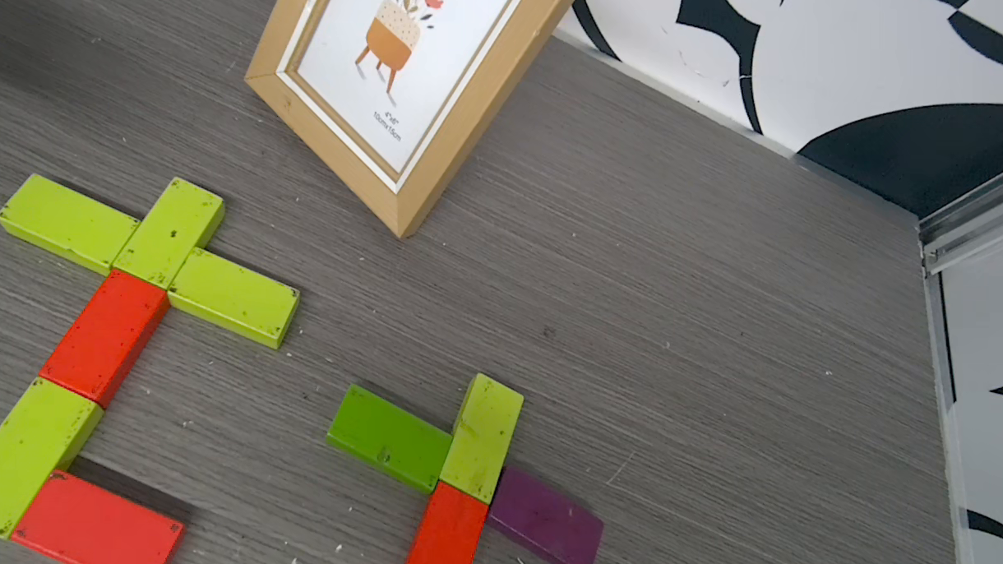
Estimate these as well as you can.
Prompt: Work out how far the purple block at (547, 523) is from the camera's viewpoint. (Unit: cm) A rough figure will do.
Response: 28

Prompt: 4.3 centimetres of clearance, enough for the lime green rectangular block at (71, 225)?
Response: Yes

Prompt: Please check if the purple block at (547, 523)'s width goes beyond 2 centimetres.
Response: Yes

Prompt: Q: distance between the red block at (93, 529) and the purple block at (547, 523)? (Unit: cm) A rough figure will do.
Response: 21

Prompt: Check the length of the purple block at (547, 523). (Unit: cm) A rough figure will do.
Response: 6

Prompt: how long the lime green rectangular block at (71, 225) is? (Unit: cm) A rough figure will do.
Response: 6

